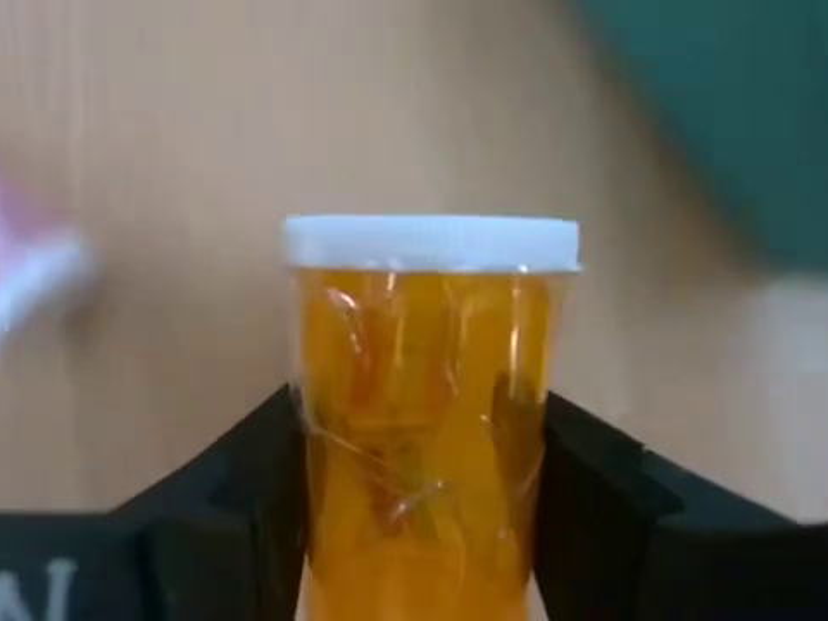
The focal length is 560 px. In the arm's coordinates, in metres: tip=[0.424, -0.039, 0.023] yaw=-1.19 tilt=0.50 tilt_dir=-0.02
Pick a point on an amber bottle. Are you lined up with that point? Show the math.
Amber bottle: at (428, 414)
Going straight down, the gripper lands at: (407, 404)
Error right in the picture ≈ -0.007 m, ignoring height (the point only appears right of the landing spot because of the viewpoint)
Error up in the picture ≈ 0.001 m
Picture right, in the arm's axes = (cos(yaw), sin(yaw)) = (cos(-1.19), sin(-1.19)) = (0.372, -0.928)
Picture up, in the arm's axes = (-sin(yaw), cos(yaw)) = (0.928, 0.372)
Move = error right × picture right + error up × picture up = -0.007 × (0.372, -0.928) + 0.001 × (0.928, 0.372) = (-0.002, 0.007) m
Goal = tip + move = (0.424, -0.039) + (-0.002, 0.007) = (0.422, -0.032) m
Distance to move = √((-0.002)² + 0.007²) = 0.007 m
Lined up (within 0.02 m)? 0.007 < 0.02, so yes
